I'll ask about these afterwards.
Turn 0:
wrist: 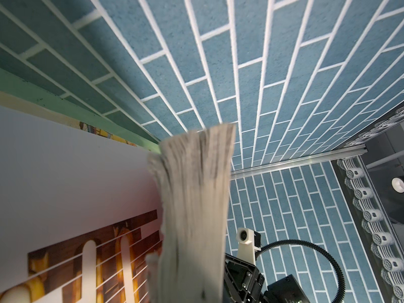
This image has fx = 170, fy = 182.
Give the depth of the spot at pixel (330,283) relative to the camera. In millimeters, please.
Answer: 658 mm
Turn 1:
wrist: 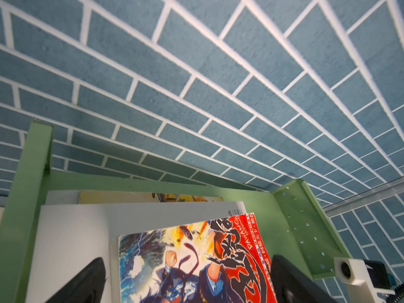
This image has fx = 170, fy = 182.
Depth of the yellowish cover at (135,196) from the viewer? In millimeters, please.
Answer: 207 mm
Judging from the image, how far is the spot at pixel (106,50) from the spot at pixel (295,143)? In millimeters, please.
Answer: 363 mm
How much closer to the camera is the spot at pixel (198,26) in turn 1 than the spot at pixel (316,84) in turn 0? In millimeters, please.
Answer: 147 mm
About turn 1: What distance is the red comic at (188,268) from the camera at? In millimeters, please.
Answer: 156 mm
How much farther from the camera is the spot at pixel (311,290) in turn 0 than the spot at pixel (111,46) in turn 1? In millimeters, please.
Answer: 478 mm
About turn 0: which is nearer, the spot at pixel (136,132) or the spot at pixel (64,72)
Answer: The spot at pixel (64,72)
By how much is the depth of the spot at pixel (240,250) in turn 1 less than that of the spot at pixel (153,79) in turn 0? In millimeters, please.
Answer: 46 mm
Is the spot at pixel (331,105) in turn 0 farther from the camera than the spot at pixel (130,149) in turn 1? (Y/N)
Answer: Y
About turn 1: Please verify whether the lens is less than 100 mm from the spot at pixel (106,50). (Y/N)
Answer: N
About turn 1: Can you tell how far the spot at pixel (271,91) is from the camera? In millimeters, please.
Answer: 270 mm
